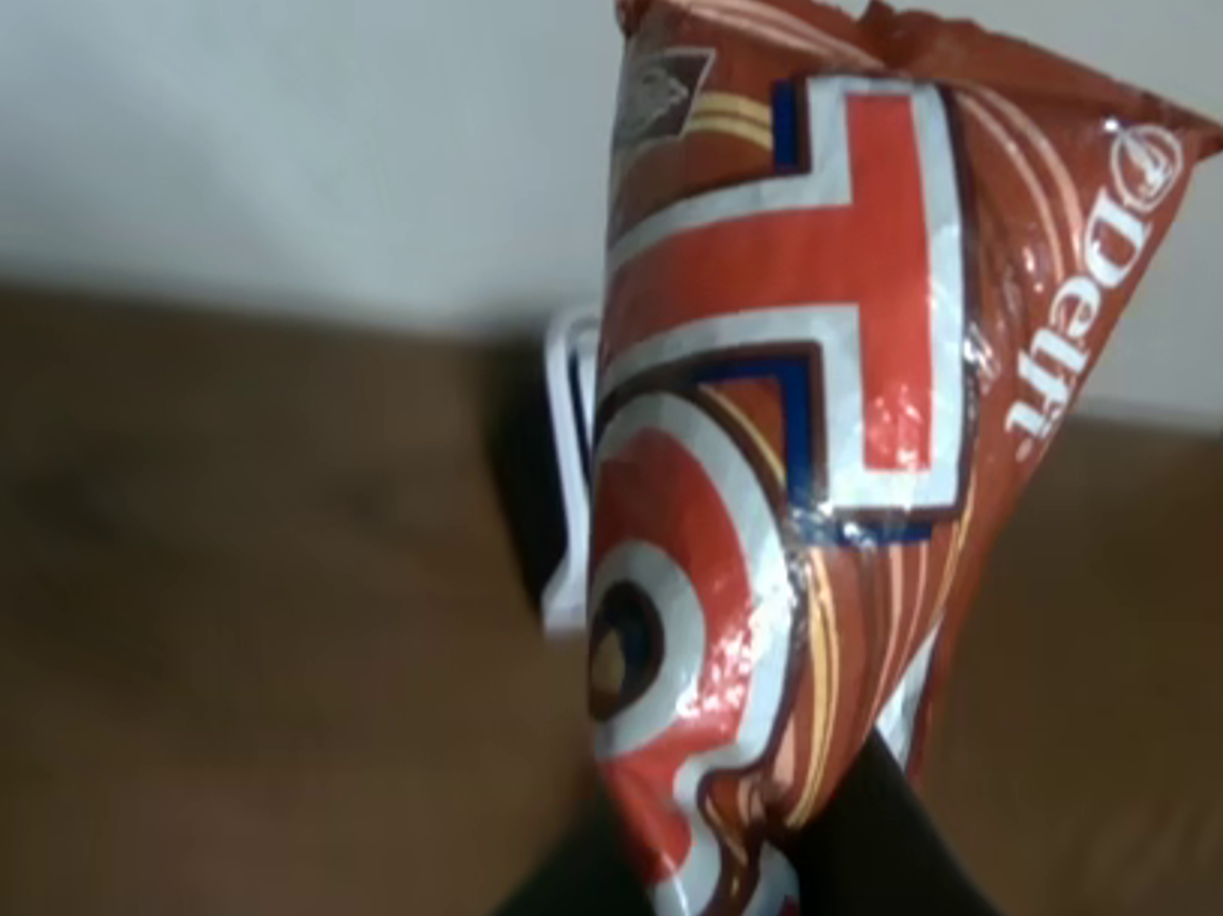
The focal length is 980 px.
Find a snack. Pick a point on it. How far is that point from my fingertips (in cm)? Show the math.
Where the fingertips would meet: at (738, 726), depth ≈ 9.5 cm
Snack: at (896, 184), depth ≈ 7.1 cm
Ahead = object depth − fingertip depth = 7.1 − 9.5 = -2.4 cm
Right of the fingertips ≈ 1.2 cm
Down from the fingertips ≈ -4.8 cm
Straight-line distance = √(ahead² + right² + down²) = √((-2.4)² + 1.2² + (-4.8)²) = 5.5 cm
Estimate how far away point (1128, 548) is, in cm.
79.2
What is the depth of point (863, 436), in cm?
6.8
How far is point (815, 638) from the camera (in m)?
0.066
